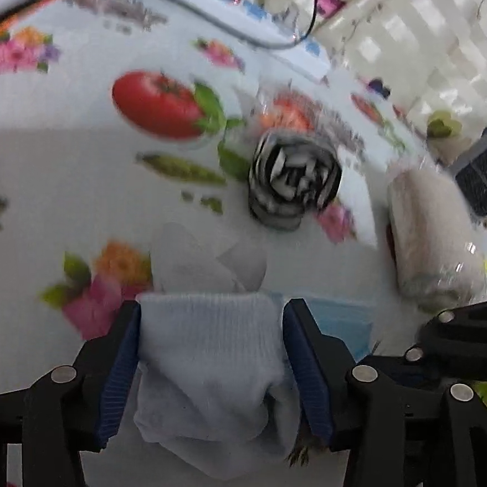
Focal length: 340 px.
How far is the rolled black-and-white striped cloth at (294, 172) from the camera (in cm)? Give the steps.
True size ≈ 6.3 cm
Edge pixels: (286, 231), (301, 132)
Apparent size = sqrt((301 - 286)^2 + (231 - 132)^2) = 100 px
Distance from the camera = focal length * true size / apparent size = 340 * 6.3 / 100 = 21.4 cm
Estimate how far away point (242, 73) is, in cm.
29.4
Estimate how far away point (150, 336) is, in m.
0.109
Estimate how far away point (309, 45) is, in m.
0.378
